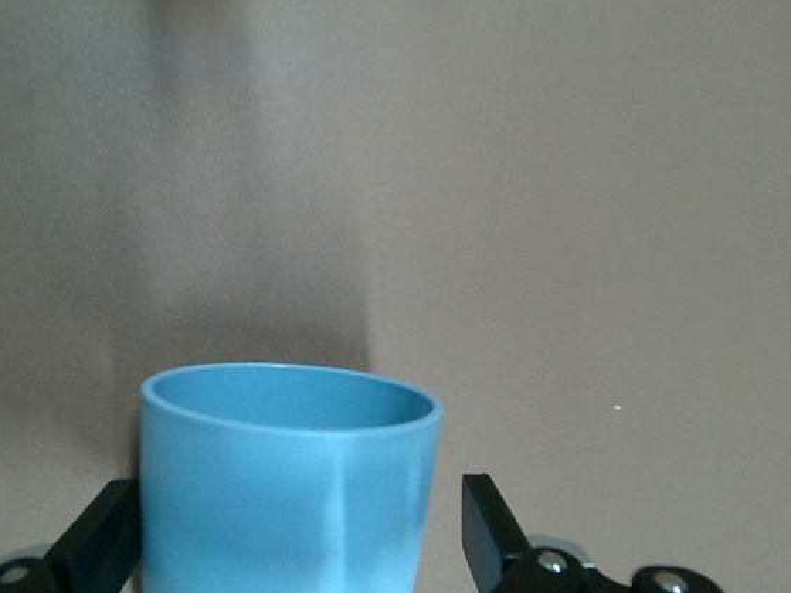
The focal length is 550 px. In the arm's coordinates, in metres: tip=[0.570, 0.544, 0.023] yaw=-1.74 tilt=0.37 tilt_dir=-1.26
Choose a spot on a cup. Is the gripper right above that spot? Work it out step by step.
Cup: at (288, 471)
Where the gripper would land: (304, 507)
Gap right in the image ~ -0.016 m
Gap up in the image ~ 0.022 m
Image right, in the arm's axes = (cos(yaw), sin(yaw)) = (cos(-1.74), sin(-1.74)) = (-0.168, -0.986)
Image up, in the arm's axes = (-sin(yaw), cos(yaw)) = (0.986, -0.168)
Move = gap right * image right + gap up * image up = -0.016 * (-0.168, -0.986) + 0.022 * (0.986, -0.168) = (0.024, 0.012) m
New position = tip + move = (0.570, 0.544) + (0.024, 0.012) = (0.594, 0.556) m
Length of the move = sqrt(0.024**2 + 0.012**2) = 0.027 m
Lined up (within 0.02 m)? 0.027 >= 0.02, so no
